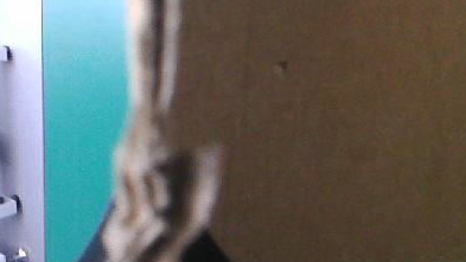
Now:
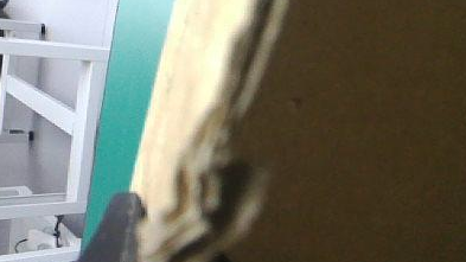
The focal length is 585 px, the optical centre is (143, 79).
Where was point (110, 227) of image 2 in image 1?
on the gripper
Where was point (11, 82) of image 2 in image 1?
out of view
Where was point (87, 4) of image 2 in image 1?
out of view
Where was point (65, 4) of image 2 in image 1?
out of view
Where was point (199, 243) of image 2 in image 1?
on the gripper
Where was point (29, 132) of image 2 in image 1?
out of view
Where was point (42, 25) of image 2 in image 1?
out of view
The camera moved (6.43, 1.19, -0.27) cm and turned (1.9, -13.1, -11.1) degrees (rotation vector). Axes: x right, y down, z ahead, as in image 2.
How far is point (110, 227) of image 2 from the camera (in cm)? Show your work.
In image 1: it moves with the camera, so can't triangulate
Depth by eye: about 9.9 cm
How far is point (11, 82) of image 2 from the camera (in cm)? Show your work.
In image 1: out of view, so can't triangulate
Depth by eye: about 296.3 cm
